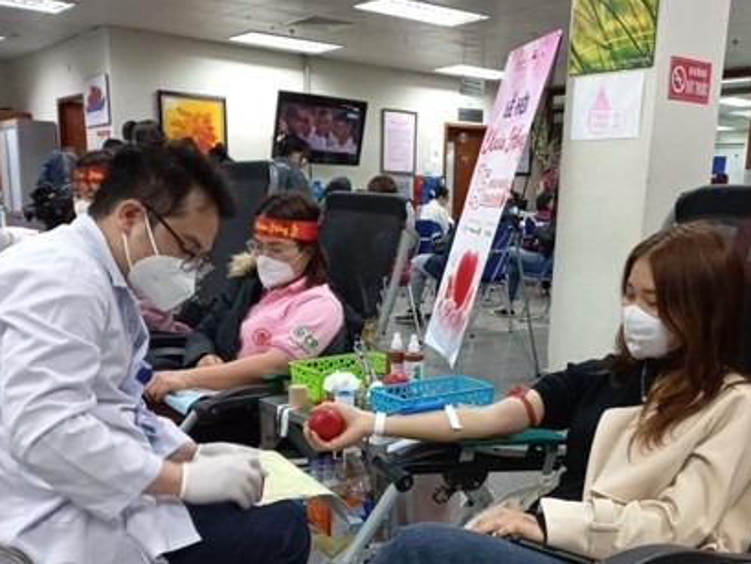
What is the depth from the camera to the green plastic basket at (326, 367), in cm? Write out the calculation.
Opposite edges: (289, 384), (386, 370)
True size parallel to the image plane ≈ 24.1 cm
Size in pixels = √((386 - 289)² + (384 - 370)²) = 98 px
Focal length ≈ 790 px
Depth = focal length · true size / size in pixels = 790 · 24.1 / 98 = 194.3 cm
